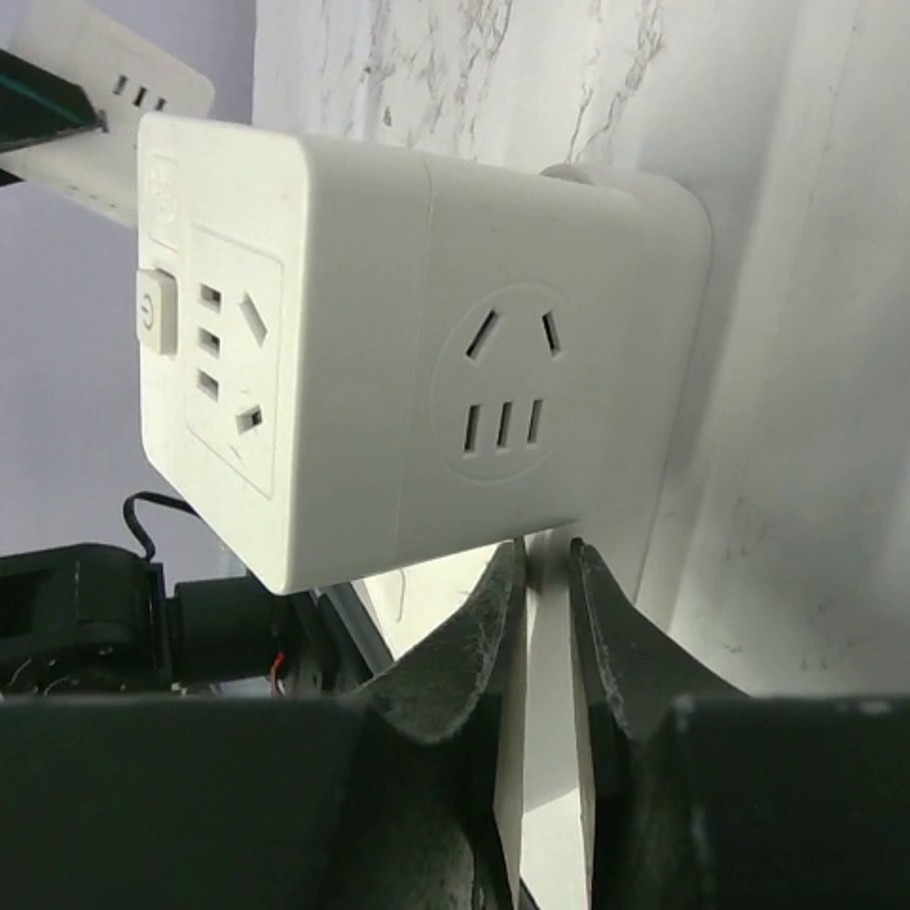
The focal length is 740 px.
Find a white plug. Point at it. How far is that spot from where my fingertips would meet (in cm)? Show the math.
Where the fingertips would meet: at (551, 560), depth ~ 14.9 cm
White plug: at (389, 387), depth ~ 10.0 cm
Forward = object depth - fingertip depth = 10.0 - 14.9 = -4.9 cm
Right of the fingertips ~ -2.1 cm
Down from the fingertips ~ -3.0 cm
Total distance = sqrt(forward**2 + right**2 + down**2) = sqrt((-4.9)**2 + (-2.1)**2 + (-3.0)**2) = 6.1 cm
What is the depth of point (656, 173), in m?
0.162
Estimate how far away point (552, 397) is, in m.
0.122
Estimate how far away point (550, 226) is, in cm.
10.8
